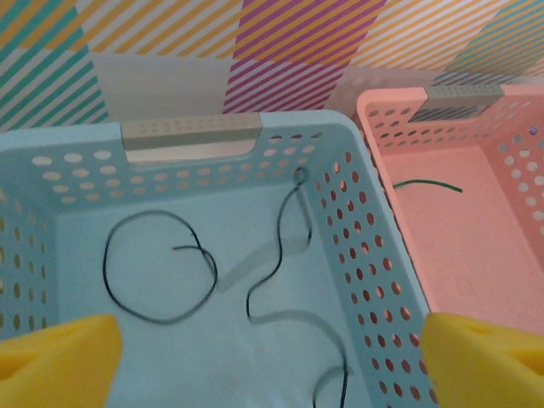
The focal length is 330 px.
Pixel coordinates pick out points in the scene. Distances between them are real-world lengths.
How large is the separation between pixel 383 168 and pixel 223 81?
127 millimetres

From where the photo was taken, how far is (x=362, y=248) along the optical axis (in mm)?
224

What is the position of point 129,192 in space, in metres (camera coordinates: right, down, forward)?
(-0.093, -0.009, 0.226)

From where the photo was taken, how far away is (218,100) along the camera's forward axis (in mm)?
257

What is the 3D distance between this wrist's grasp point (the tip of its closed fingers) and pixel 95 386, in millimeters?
46

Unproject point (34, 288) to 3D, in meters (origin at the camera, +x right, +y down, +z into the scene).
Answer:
(-0.129, 0.046, 0.182)

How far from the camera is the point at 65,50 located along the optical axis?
193 millimetres

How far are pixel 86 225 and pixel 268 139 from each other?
138 mm

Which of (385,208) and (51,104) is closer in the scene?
(385,208)

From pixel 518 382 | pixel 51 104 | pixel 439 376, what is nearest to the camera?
pixel 518 382

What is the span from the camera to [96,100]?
0.765 feet

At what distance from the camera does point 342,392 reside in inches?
9.11

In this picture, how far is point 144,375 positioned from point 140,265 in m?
0.069

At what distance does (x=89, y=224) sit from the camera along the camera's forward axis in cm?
22.9

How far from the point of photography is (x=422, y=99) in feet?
0.802

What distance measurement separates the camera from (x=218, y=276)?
23.9 centimetres

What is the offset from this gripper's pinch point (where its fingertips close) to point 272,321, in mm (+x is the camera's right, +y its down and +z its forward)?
(3, 48, 145)

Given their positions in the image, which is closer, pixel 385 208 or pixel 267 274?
pixel 385 208

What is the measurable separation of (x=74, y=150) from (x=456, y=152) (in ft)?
1.121

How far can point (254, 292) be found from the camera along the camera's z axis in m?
0.242

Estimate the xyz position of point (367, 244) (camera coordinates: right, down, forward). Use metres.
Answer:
(0.066, 0.026, 0.218)

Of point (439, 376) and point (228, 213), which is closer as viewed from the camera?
point (439, 376)

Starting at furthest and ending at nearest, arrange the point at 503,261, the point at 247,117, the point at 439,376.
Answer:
the point at 503,261 > the point at 247,117 > the point at 439,376

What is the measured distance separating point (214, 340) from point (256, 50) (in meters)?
0.195

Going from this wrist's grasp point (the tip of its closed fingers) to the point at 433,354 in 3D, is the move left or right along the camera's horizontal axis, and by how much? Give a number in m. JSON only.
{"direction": "right", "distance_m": 0.044}

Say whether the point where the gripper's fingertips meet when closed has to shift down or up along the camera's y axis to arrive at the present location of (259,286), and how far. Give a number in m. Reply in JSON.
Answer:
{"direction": "down", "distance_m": 0.025}
